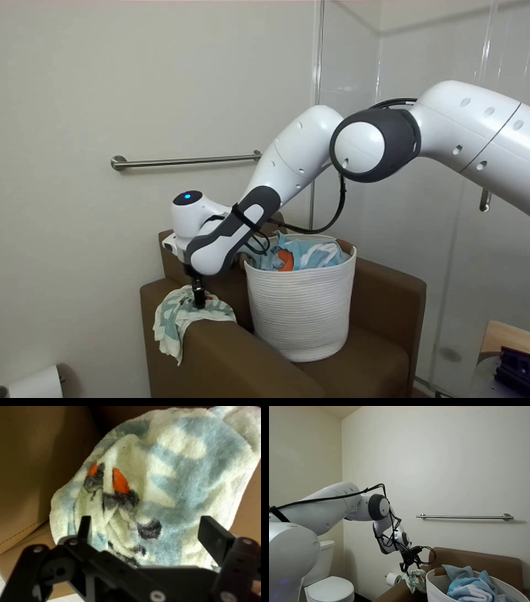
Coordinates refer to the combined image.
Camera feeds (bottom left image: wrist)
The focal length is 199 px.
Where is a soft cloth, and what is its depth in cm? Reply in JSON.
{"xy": [187, 474], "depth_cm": 16.5}
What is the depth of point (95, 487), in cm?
21.2
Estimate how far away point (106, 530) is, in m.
0.20
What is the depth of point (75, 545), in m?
0.11
